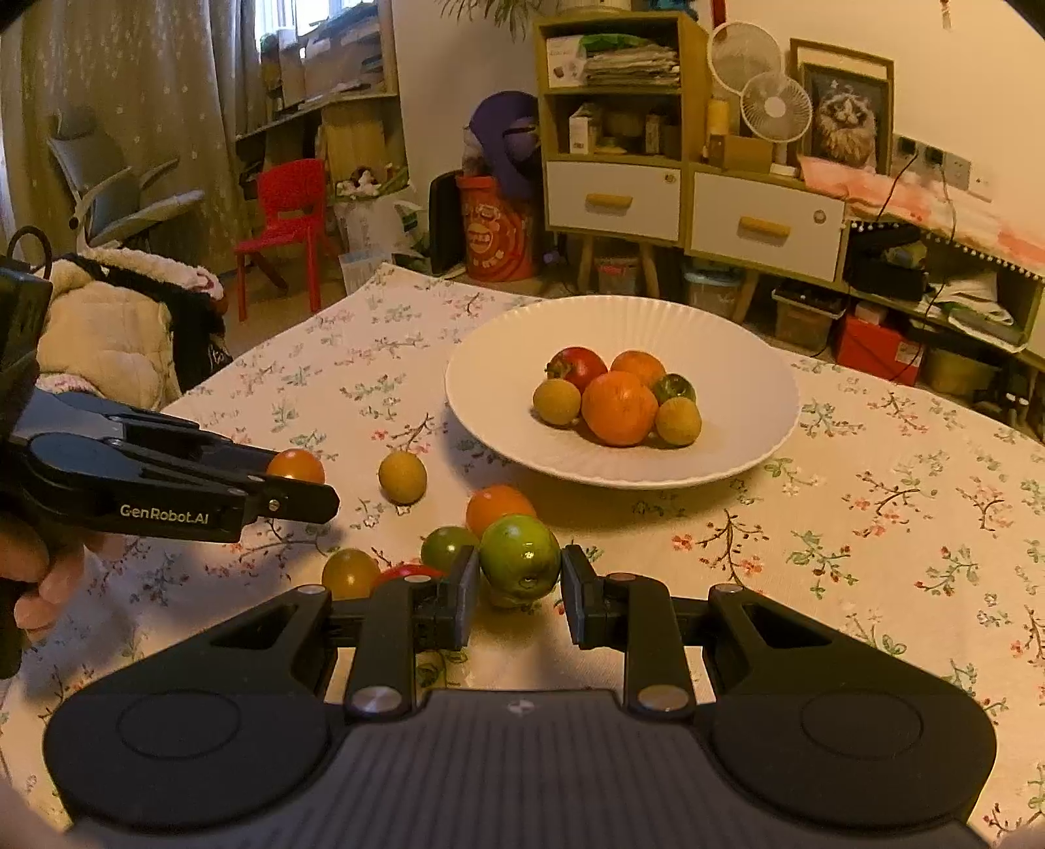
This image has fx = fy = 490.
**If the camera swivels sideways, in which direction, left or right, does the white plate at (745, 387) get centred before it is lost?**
right

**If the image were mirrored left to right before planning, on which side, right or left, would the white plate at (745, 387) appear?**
left

